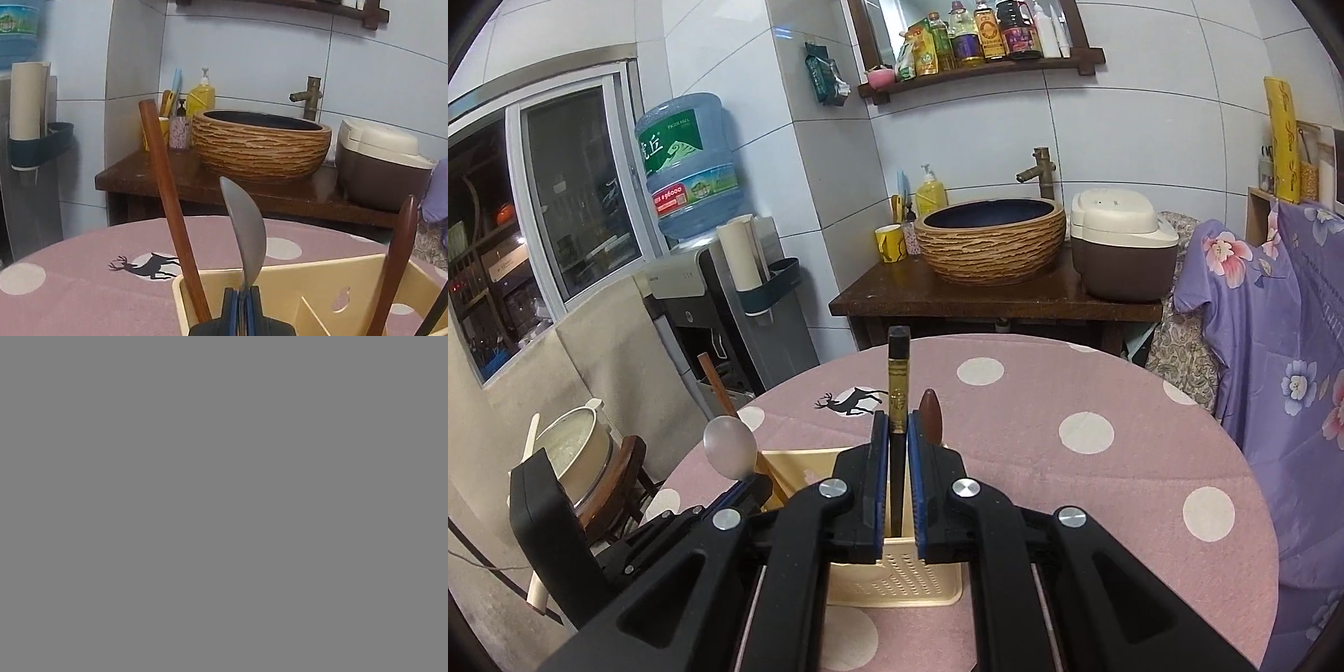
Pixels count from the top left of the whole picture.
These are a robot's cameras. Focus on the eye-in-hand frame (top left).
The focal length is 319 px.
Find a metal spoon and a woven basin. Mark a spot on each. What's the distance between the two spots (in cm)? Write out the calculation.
Metal spoon: at (247, 230), depth ≈ 12.5 cm
Woven basin: at (260, 144), depth ≈ 69.7 cm
Gap across the image ≈ 16.9 cm
Depth gap = 69.7 − 12.5 = 57.2 cm
Total distance = √(gap across the image² + depth gap²) = √(16.9² + 57.2²) = 59.6 cm
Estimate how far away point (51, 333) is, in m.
0.269
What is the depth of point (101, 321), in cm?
30.1
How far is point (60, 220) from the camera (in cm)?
85.0
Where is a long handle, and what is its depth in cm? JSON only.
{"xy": [174, 209], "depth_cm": 13.4}
